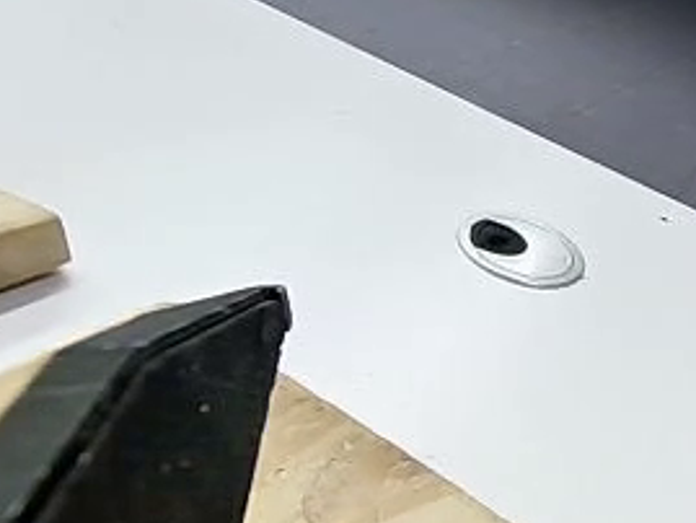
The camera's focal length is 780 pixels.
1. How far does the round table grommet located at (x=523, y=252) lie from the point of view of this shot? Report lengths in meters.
around 0.337 m
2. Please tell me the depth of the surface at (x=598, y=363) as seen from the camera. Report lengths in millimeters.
around 279 mm
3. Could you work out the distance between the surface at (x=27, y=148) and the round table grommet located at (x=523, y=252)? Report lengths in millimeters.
around 202 mm
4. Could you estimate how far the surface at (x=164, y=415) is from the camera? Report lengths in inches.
around 3.0 in
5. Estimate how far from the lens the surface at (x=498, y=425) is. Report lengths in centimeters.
around 24.4 cm
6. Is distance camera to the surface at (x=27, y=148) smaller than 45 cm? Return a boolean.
true
